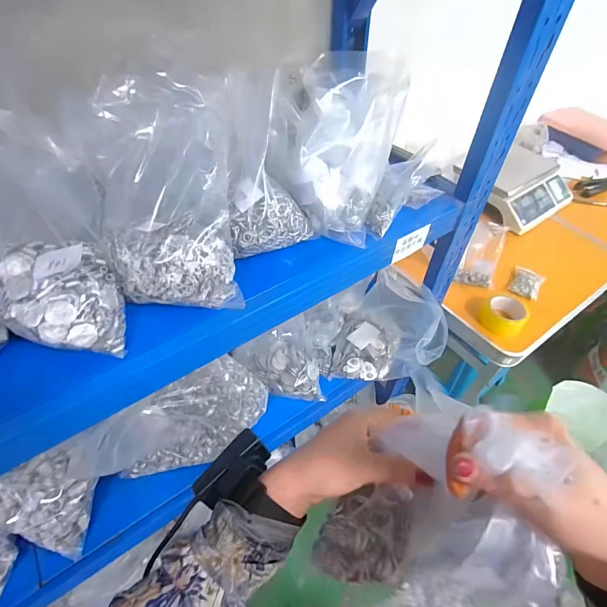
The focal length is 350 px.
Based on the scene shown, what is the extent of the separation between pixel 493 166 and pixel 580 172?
1.14m

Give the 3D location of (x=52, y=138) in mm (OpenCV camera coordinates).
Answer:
(-277, -182, 388)

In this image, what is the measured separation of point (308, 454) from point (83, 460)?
612mm

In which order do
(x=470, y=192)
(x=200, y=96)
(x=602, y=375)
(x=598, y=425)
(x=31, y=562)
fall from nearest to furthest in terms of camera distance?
(x=200, y=96), (x=470, y=192), (x=31, y=562), (x=598, y=425), (x=602, y=375)

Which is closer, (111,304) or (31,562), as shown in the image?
(111,304)

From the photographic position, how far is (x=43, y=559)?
66.4cm

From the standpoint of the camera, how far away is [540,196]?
115.1cm

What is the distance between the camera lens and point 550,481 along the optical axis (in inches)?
7.25

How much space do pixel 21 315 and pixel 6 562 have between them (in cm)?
58.2

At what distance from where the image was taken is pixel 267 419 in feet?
2.79

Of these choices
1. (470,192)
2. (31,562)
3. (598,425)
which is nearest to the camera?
(470,192)

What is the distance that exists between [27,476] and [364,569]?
27.35 inches

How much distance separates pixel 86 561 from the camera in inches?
26.29

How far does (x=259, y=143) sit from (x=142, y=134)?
169 millimetres

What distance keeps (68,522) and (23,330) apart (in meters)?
0.47

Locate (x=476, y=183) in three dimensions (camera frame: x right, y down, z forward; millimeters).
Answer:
(290, -201, 590)

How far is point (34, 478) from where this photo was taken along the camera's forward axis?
0.67 metres

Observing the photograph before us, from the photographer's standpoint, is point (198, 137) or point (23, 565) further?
point (23, 565)

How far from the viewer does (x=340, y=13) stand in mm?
670

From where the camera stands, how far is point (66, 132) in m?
0.38

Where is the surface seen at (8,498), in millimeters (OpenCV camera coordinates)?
(-544, 359, 647)

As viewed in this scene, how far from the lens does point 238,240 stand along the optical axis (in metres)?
0.48

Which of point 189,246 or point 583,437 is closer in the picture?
point 189,246
